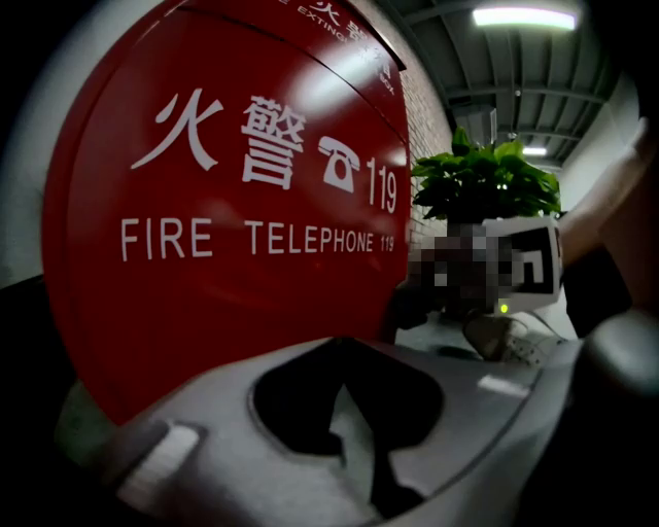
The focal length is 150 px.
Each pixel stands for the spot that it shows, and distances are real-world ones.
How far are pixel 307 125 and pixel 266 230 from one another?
8.0 centimetres

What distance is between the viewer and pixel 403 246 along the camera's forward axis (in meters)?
0.217

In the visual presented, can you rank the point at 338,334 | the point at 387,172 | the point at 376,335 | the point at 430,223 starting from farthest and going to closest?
the point at 430,223 → the point at 376,335 → the point at 387,172 → the point at 338,334

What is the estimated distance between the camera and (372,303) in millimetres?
176

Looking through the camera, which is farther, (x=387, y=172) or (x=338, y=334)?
(x=387, y=172)

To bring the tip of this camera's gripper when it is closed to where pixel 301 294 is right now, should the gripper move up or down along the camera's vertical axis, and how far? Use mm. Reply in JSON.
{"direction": "up", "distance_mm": 30}

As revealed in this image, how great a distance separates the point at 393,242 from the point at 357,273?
8.0cm

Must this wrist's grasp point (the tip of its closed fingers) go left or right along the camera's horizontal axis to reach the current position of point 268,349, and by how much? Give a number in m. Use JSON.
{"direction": "left", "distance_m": 0.055}

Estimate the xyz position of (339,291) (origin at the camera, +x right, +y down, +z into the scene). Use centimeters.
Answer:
(0.3, 2.7, 13.3)

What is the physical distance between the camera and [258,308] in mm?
85

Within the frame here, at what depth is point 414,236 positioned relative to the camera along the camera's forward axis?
2.588 feet

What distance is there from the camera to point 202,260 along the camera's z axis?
2.41 inches

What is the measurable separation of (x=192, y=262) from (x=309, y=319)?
85 mm

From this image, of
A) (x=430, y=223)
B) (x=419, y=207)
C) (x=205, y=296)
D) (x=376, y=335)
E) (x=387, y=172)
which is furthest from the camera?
(x=430, y=223)

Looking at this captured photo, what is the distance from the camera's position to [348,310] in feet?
0.478

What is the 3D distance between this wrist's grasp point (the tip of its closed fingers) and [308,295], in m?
0.039

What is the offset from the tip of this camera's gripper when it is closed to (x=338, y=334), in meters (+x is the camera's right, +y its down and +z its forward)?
(-0.005, 0.017, 0.030)

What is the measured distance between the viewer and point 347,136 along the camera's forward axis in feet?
0.376

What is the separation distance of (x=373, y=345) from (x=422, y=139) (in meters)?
1.251

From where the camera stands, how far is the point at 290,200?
9.1 cm

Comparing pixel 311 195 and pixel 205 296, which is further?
pixel 311 195

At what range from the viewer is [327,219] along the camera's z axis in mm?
114

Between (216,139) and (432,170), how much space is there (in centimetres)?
58.2

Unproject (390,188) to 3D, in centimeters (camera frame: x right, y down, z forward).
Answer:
(6.7, -8.8, 17.3)

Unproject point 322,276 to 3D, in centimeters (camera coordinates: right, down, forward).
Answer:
(-1.0, 1.2, 11.7)

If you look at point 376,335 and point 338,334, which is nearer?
point 338,334
